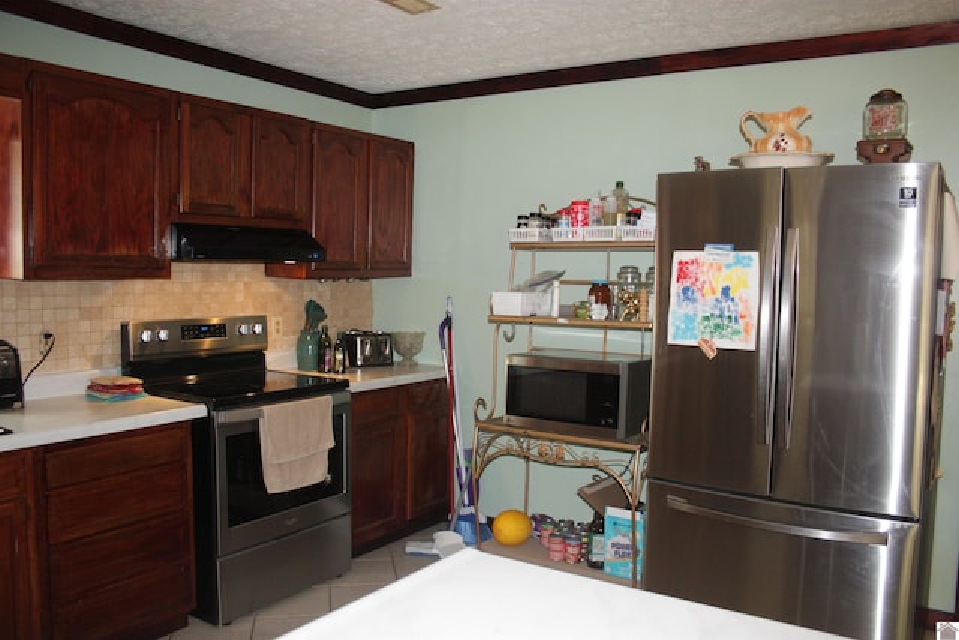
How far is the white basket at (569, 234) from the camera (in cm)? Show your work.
Edges: (551, 234), (584, 234)
Actual size: about 15.2 cm
Size in the image = 584 - 551 = 33 px
Focal length: about 770 px
Depth = focal length * actual size / size in the image = 770 * 15.2 / 33 = 354.7 cm
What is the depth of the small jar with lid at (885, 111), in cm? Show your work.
Edges: (885, 88), (885, 139)
Actual size: about 19.0 cm
Size in the image = 139 - 88 = 51 px
Depth = focal length * actual size / size in the image = 770 * 19.0 / 51 = 286.9 cm
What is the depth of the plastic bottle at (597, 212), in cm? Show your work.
Edges: (596, 194), (596, 226)
Actual size: about 14.4 cm
Size in the image = 226 - 194 = 32 px
Depth = focal length * actual size / size in the image = 770 * 14.4 / 32 = 346.5 cm
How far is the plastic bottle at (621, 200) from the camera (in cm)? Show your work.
Edges: (619, 180), (623, 224)
Actual size: about 19.9 cm
Size in the image = sqrt((623 - 619)^2 + (224 - 180)^2) = 44 px
Depth = focal length * actual size / size in the image = 770 * 19.9 / 44 = 348.2 cm
